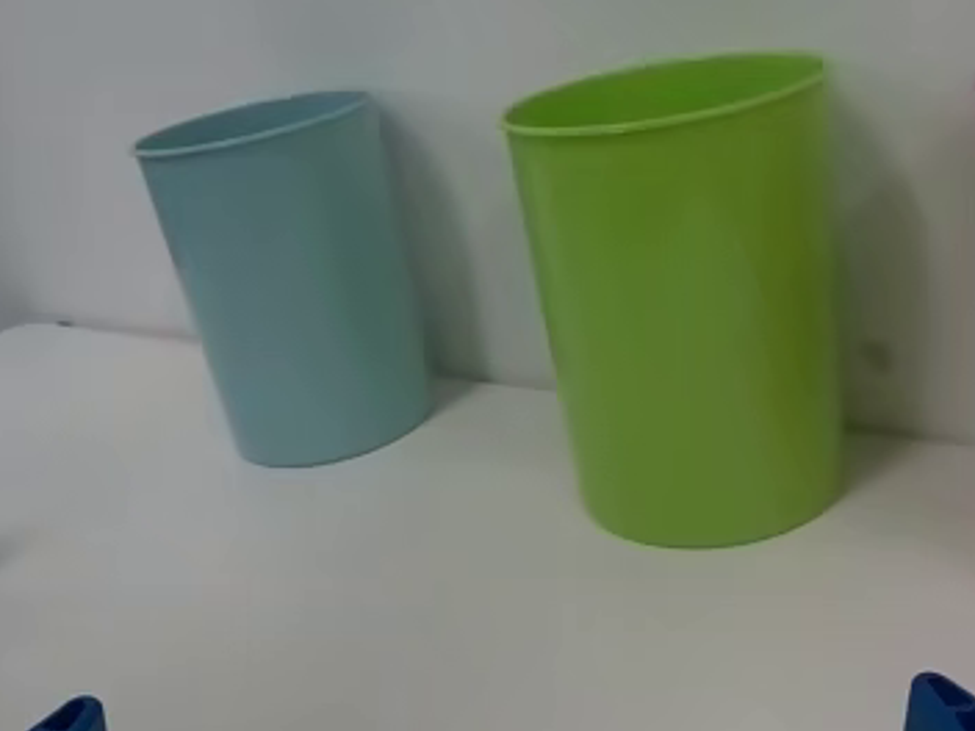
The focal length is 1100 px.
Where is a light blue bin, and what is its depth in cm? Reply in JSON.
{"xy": [289, 250], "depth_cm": 65.4}
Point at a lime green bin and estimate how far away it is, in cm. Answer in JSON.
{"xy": [680, 256], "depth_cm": 47.1}
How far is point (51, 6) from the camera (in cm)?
86.4
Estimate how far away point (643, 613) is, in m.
0.521
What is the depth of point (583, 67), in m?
0.617
